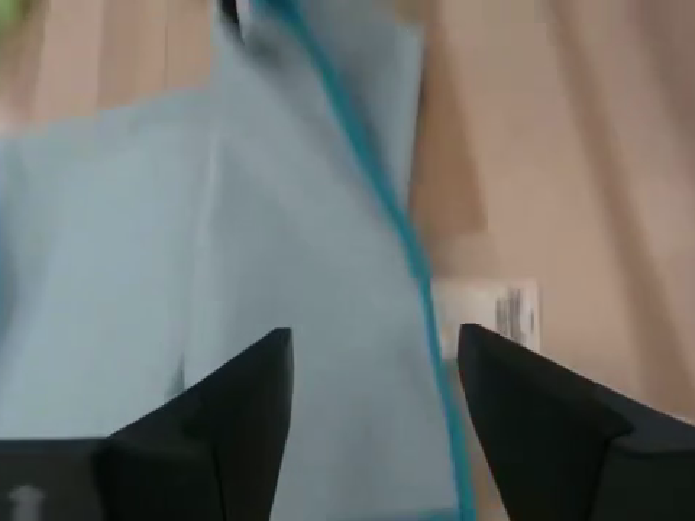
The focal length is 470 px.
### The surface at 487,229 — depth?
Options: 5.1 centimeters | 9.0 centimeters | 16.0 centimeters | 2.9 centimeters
16.0 centimeters

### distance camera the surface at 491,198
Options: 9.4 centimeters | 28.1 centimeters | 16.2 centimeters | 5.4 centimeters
16.2 centimeters

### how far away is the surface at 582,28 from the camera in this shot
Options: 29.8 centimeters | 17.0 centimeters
17.0 centimeters

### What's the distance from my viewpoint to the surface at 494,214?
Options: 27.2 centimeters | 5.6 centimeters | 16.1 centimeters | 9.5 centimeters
16.1 centimeters

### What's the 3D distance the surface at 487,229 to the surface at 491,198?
1.1 centimeters

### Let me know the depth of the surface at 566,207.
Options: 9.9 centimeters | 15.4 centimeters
15.4 centimeters

